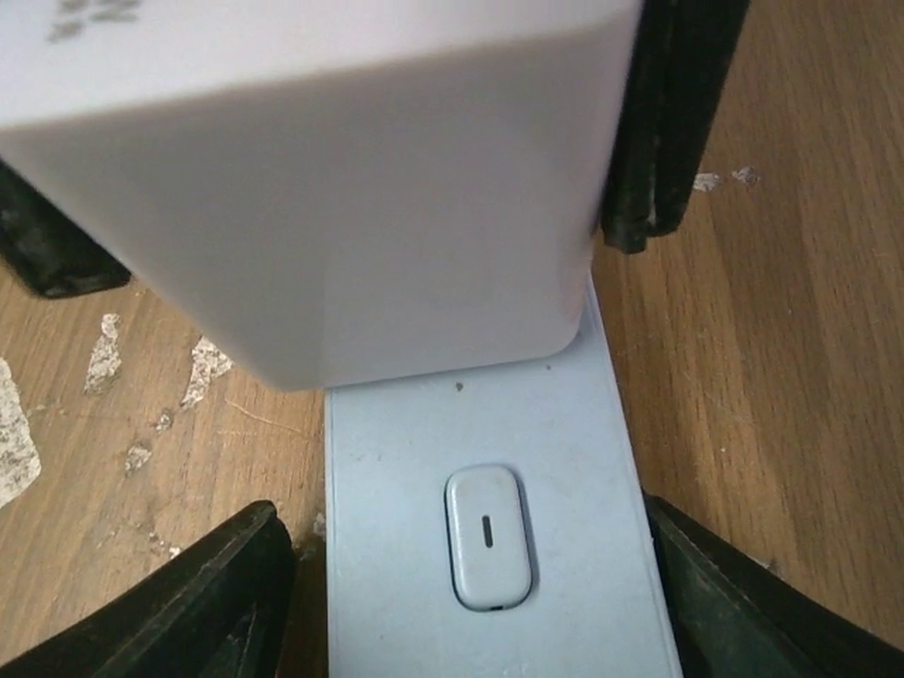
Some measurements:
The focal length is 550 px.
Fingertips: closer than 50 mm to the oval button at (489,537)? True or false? True
